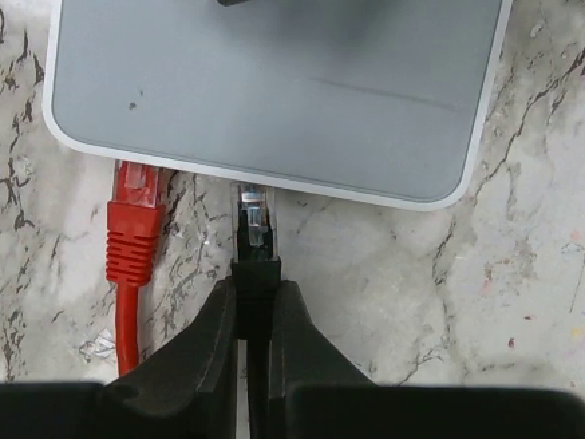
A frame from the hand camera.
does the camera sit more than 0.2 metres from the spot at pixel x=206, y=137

no

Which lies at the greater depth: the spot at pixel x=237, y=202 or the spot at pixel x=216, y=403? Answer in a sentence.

My answer is the spot at pixel x=237, y=202.

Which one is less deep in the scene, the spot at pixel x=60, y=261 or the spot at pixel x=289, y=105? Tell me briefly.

Looks like the spot at pixel x=289, y=105.

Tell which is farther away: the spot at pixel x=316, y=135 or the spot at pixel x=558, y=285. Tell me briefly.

The spot at pixel x=558, y=285, I'd say.

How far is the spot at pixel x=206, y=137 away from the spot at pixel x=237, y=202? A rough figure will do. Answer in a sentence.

I'd say 0.03 metres.

